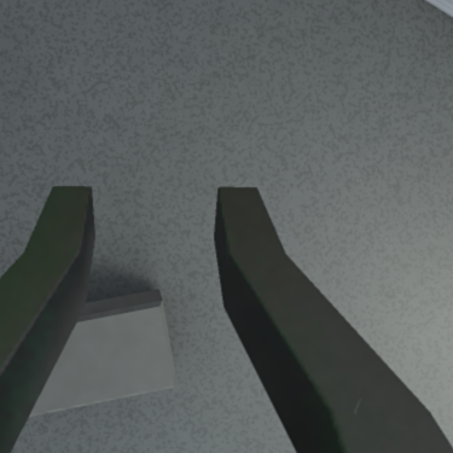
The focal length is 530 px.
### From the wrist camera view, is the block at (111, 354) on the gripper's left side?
Yes.

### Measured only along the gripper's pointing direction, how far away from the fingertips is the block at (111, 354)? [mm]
14 millimetres.

